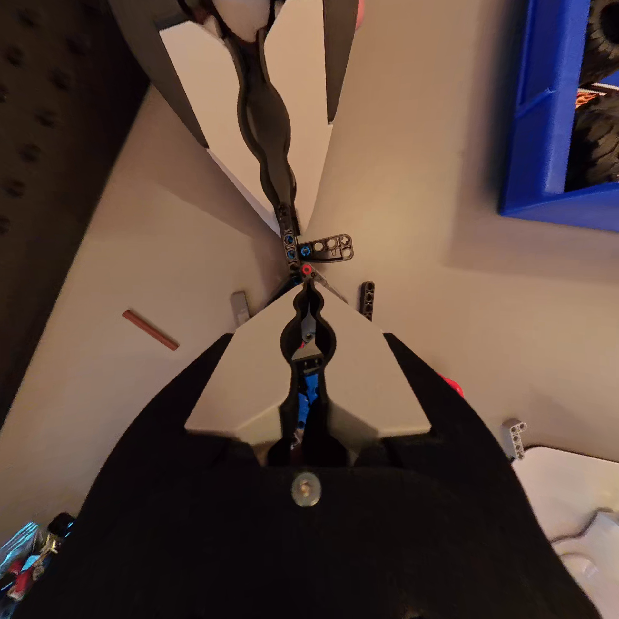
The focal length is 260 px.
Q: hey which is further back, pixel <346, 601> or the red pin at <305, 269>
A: the red pin at <305, 269>
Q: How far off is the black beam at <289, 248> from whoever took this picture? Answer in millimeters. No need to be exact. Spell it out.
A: one hundred fifty-two millimetres
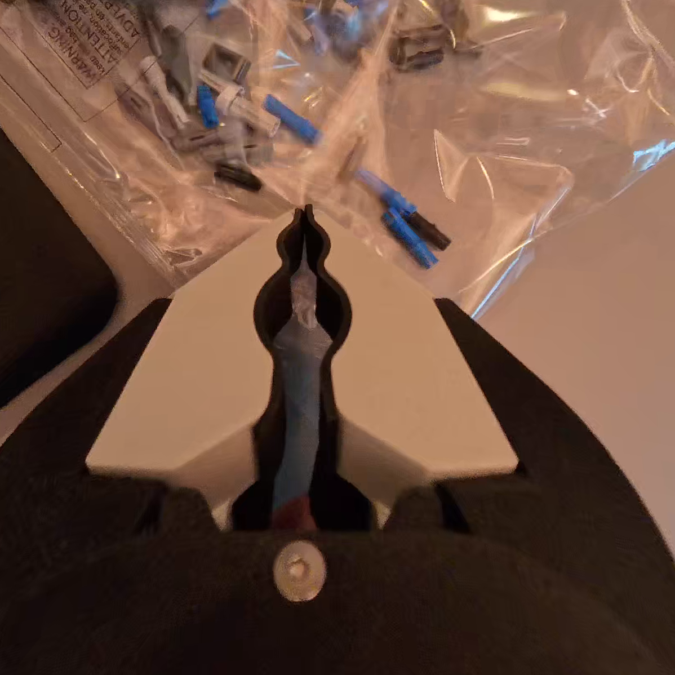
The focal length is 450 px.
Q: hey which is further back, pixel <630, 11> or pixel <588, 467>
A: pixel <630, 11>
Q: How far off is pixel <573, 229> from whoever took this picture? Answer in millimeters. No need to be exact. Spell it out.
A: one hundred sixty-four millimetres
